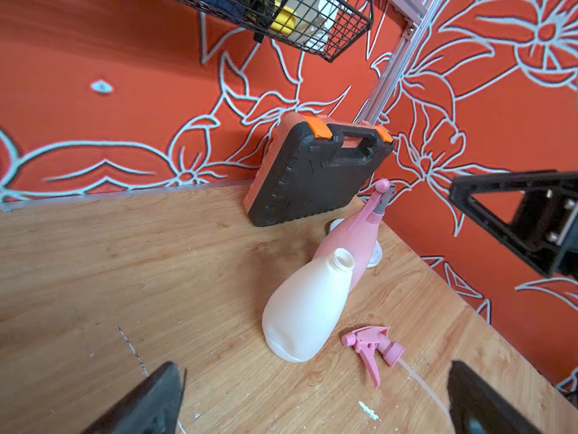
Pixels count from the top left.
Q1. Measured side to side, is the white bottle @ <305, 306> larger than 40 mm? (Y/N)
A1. Y

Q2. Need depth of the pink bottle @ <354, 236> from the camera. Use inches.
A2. around 14.0 in

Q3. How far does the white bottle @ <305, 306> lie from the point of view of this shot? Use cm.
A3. around 27.2 cm

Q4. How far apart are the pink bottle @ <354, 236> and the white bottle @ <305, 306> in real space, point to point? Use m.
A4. around 0.123 m

